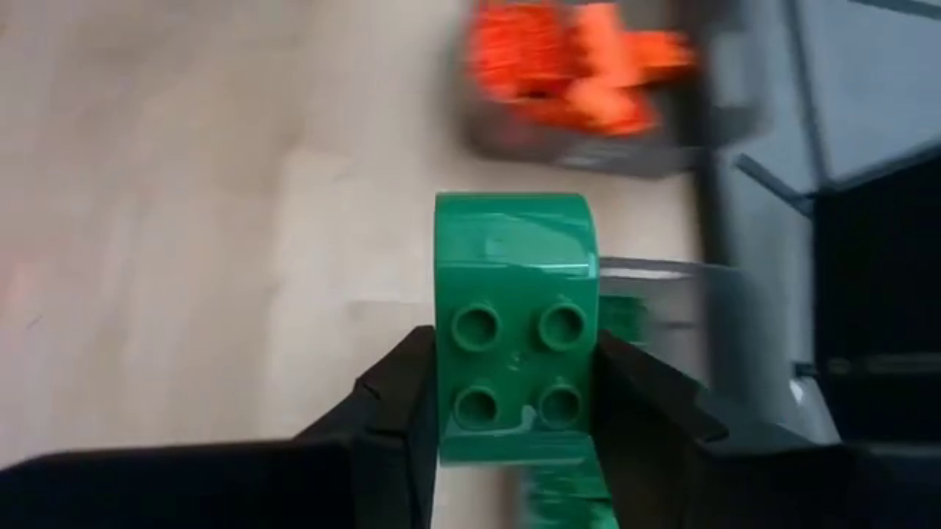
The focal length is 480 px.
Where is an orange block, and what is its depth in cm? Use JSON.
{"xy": [609, 59], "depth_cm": 31.3}
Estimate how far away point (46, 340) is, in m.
0.259
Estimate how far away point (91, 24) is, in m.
0.304
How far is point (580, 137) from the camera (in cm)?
30.7
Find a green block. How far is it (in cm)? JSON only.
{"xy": [515, 240], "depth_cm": 9.4}
